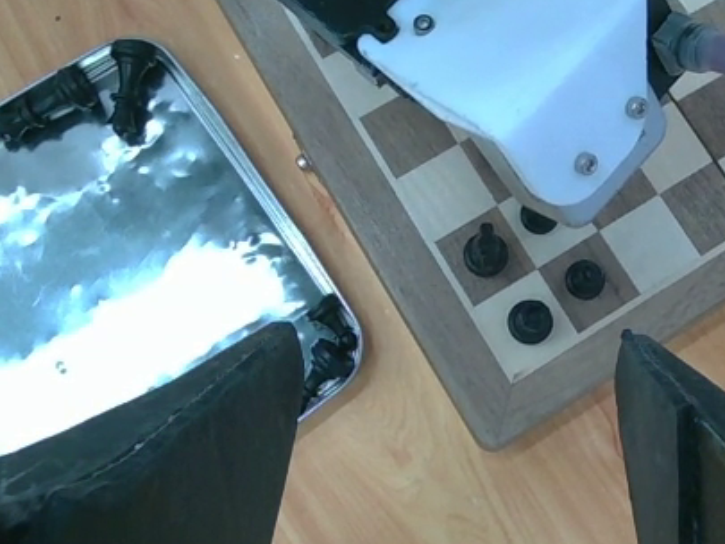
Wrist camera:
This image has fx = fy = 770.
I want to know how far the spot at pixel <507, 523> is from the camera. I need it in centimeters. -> 31.1 cm
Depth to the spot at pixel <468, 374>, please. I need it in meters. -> 0.299 m
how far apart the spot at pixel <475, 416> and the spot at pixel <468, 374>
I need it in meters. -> 0.016 m
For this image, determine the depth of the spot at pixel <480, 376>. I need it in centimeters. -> 29.8 cm
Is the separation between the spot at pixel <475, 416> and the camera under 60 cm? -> yes
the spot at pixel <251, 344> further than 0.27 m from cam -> no
